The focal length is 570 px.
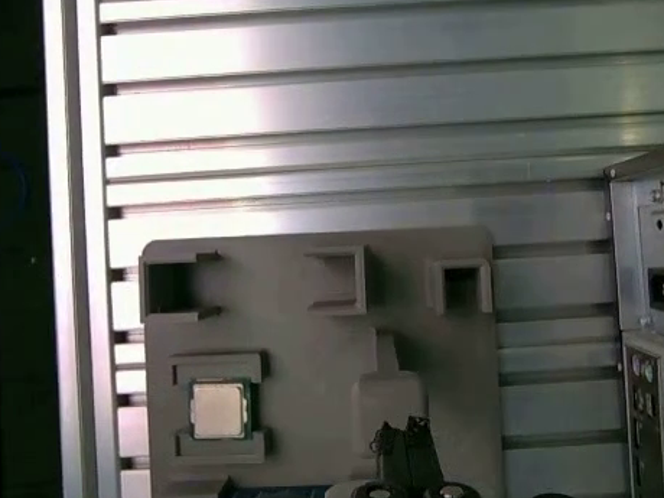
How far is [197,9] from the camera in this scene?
370mm

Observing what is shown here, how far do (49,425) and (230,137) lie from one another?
113.5 centimetres

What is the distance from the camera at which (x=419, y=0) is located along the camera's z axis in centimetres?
35.7

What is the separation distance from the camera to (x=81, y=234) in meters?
0.38

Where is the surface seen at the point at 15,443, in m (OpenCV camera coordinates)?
(-0.673, 0.415, 1.271)

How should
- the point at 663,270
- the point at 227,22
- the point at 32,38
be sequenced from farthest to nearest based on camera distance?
the point at 32,38
the point at 227,22
the point at 663,270

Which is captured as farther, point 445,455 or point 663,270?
point 445,455

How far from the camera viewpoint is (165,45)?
0.37 metres

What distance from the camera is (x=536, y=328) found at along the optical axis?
35.3cm

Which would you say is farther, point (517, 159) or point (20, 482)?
point (20, 482)

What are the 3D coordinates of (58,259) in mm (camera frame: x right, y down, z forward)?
(-175, 6, 377)

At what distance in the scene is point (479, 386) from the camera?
35.0 cm

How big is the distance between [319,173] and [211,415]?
0.527 feet

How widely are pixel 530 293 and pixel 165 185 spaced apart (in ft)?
0.80

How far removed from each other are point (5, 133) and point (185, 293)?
1.14 meters

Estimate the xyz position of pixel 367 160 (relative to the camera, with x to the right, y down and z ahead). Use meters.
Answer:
(0.023, -0.056, 0.361)

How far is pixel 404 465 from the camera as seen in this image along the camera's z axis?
0.446 feet

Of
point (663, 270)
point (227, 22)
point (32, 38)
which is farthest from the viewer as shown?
point (32, 38)

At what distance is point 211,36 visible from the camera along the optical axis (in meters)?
0.37

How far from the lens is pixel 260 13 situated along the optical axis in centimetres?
36.6

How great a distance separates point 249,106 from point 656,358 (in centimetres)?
28.1

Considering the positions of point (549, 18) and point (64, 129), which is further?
point (64, 129)

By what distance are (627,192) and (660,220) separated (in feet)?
0.11
